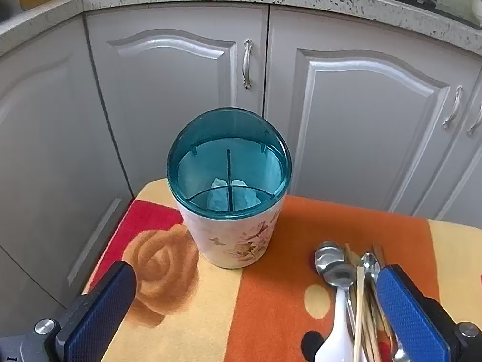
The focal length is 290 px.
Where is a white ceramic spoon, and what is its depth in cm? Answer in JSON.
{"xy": [335, 352], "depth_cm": 25.7}
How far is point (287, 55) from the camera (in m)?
0.536
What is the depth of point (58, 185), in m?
0.614
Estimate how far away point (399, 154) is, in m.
0.633
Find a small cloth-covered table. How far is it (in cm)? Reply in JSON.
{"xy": [260, 352], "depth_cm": 26.8}
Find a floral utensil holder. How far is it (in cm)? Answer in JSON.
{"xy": [233, 219], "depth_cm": 25.0}
